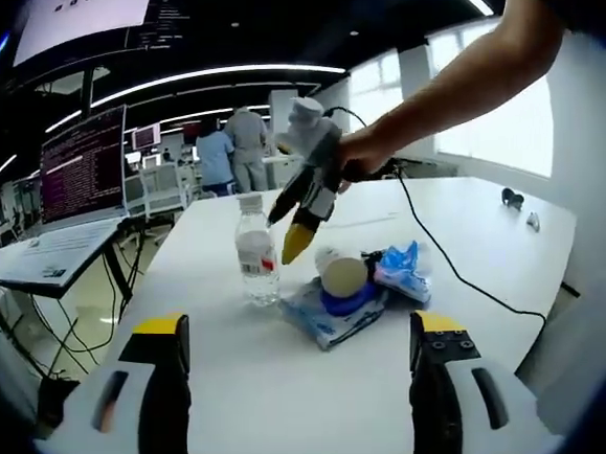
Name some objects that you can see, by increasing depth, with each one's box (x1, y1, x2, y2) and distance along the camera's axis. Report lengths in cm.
clear plastic water bottle: [235, 192, 279, 307], 30.4 cm
blue plastic snack bag: [374, 241, 431, 303], 30.9 cm
beige round lid: [321, 257, 367, 298], 31.7 cm
white office chair: [140, 162, 192, 219], 217.4 cm

